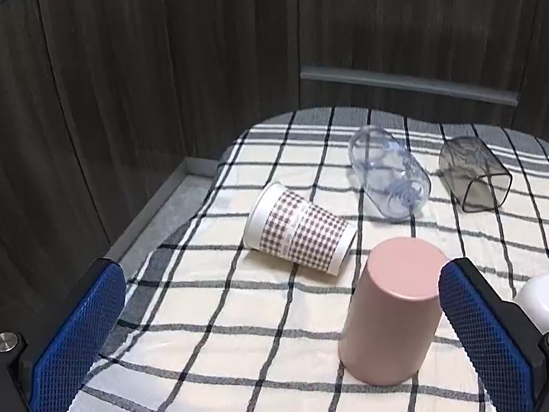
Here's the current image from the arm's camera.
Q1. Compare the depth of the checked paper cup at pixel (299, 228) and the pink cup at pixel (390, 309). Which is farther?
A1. The checked paper cup

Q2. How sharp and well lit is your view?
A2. The view is fairly clear, with the cloth brightly lit and the panels behind it dark.

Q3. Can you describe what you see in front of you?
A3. Several cups, including a pink one, a patterned paper one and two clear ones, sit on a white and dark checked cloth in front of dark wood-grain panels, with blue-padded gripper fingers at the edges.

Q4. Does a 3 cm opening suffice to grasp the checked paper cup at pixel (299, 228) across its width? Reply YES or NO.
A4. NO

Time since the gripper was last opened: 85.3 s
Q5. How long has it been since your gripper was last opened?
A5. 85.3 seconds

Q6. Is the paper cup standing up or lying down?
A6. The paper cup is lying on its side.

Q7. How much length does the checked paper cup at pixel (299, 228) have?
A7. 9.5 cm

